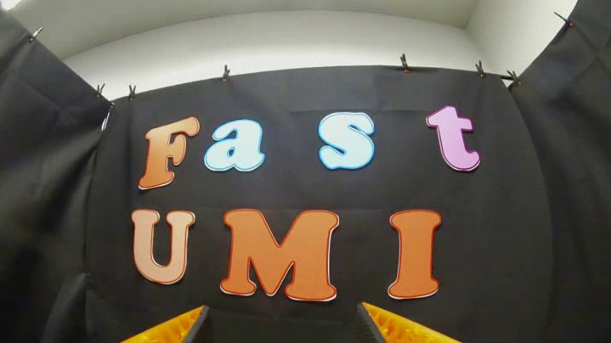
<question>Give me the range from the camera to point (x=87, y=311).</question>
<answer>0.687 m</answer>
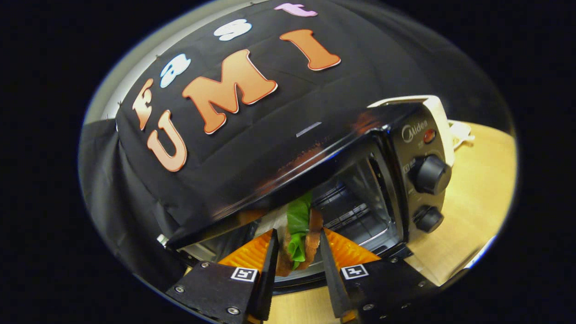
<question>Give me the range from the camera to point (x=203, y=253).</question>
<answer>0.139 m</answer>
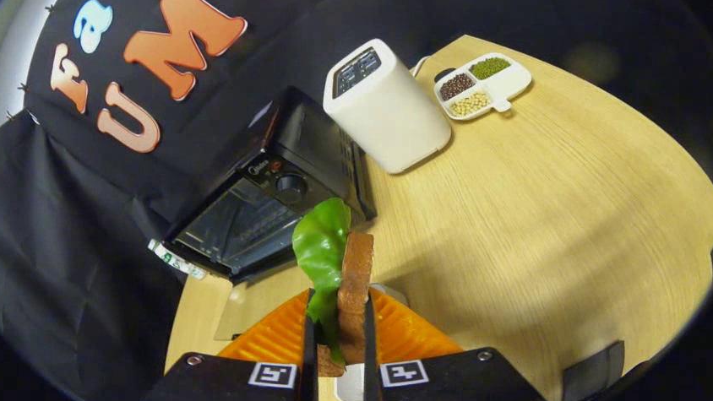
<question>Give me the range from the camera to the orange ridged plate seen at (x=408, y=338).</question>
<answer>0.098 m</answer>
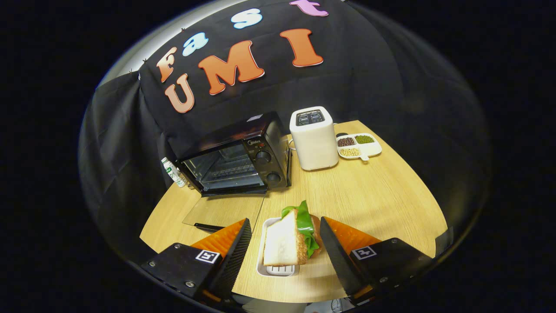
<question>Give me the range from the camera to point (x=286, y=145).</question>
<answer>0.484 m</answer>
